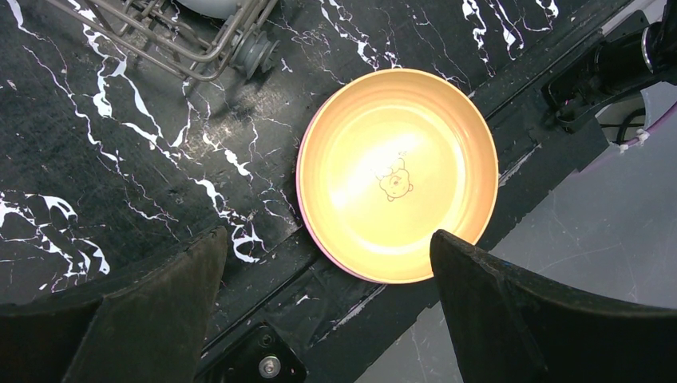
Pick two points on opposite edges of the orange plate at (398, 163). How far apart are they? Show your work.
Physical size ≈ 20.0 cm
Edge pixels: (314, 238), (478, 111)
Size in pixels = √((478 − 314)² + (238 − 111)²) = 207 px
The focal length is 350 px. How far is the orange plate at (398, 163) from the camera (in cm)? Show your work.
Distance from the camera = focal length × physical size / size in pixels = 350 × 20.0 / 207 = 33.8 cm
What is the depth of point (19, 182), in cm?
26.8
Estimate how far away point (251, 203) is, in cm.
31.7
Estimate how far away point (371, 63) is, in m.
0.352
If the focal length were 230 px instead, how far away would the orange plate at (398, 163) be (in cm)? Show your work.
Distance from the camera = focal length × physical size / size in pixels = 230 × 20.0 / 207 = 22.2 cm
